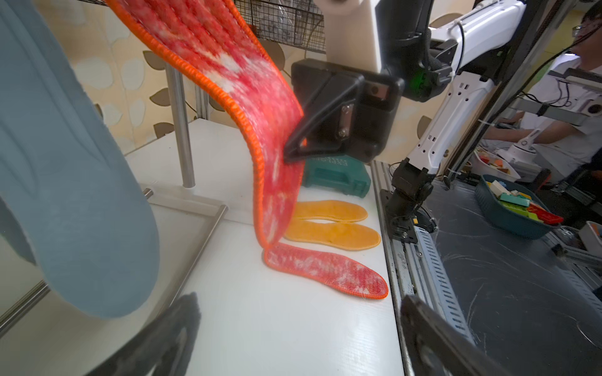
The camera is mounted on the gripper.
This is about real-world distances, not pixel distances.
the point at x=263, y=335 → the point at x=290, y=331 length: 0.04 m
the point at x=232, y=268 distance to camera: 0.37 m
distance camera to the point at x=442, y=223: 0.60 m
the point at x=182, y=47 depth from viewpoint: 0.12 m
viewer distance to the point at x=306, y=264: 0.40 m
